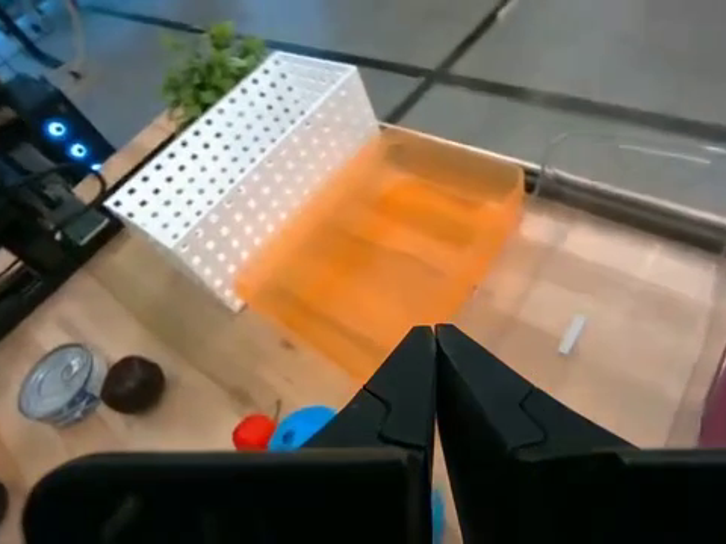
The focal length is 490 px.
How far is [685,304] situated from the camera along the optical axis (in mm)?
396

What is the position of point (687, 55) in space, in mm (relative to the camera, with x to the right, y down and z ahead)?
(1250, -836, 1794)

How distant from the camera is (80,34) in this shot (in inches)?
155.96

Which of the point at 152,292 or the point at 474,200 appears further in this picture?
the point at 152,292

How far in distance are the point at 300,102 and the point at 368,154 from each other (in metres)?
0.17

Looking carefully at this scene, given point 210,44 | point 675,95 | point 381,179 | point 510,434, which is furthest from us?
point 675,95

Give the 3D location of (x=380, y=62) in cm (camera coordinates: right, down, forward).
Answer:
(9.0, -105.0, 245.5)

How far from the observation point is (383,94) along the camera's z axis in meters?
2.26

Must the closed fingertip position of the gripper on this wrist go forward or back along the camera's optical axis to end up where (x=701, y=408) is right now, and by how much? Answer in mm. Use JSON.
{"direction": "forward", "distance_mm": 241}

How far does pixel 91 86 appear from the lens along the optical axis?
3.29m

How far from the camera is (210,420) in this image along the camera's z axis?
488 mm

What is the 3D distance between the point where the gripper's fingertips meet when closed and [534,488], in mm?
55

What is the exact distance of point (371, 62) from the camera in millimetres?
2487

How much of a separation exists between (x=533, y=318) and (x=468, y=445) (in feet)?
1.26

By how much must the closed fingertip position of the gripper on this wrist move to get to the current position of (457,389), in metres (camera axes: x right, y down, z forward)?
(-0.002, 0.002, -0.025)

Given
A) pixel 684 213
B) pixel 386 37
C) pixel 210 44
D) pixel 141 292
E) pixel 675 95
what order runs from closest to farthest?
pixel 684 213 → pixel 141 292 → pixel 210 44 → pixel 675 95 → pixel 386 37

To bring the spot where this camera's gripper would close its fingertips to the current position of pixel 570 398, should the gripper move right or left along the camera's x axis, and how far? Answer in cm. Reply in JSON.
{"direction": "right", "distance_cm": 15.0}

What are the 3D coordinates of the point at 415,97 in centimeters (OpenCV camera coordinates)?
(23.4, -77.6, 217.1)

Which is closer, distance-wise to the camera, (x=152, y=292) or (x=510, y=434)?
(x=510, y=434)

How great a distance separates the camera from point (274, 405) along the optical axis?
0.47 m

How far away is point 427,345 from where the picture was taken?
93 mm

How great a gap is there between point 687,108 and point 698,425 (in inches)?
67.77

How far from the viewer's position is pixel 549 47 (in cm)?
208.7

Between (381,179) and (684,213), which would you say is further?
(381,179)

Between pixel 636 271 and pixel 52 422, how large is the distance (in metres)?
0.60

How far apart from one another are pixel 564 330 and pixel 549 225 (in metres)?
0.12

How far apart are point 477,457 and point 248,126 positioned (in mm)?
622
